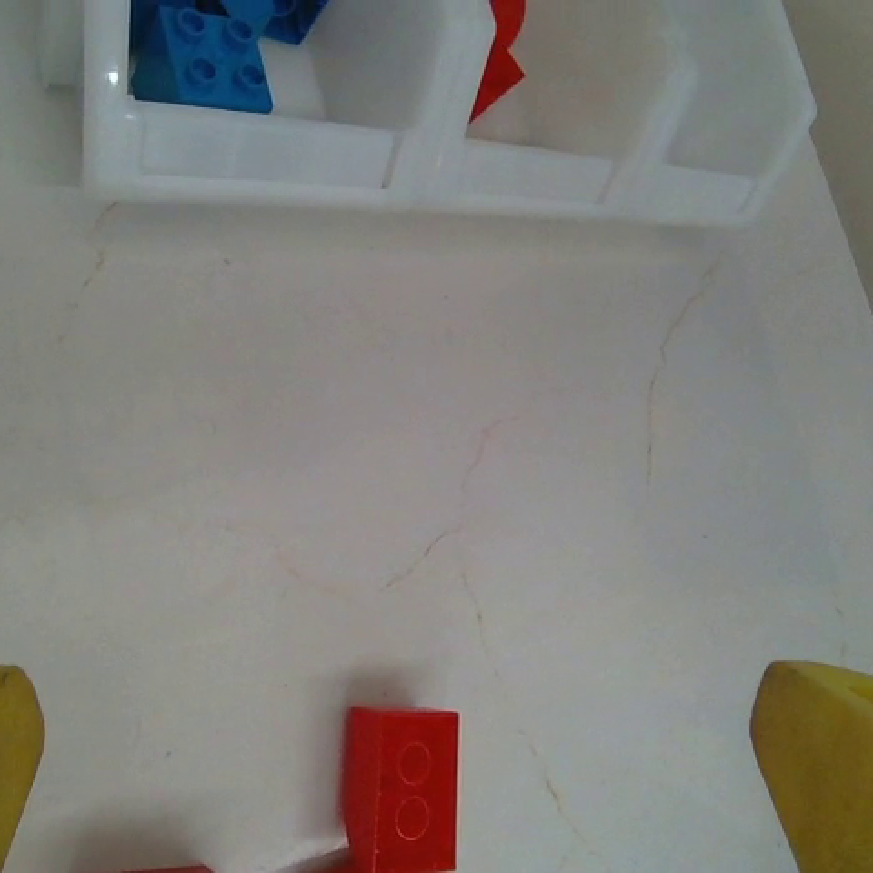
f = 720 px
The blue brick @ [197, 59] lies roughly 20.1 cm from the fingertips.
The red lego @ [401, 777] lies roughly 15.0 cm from the fingertips.
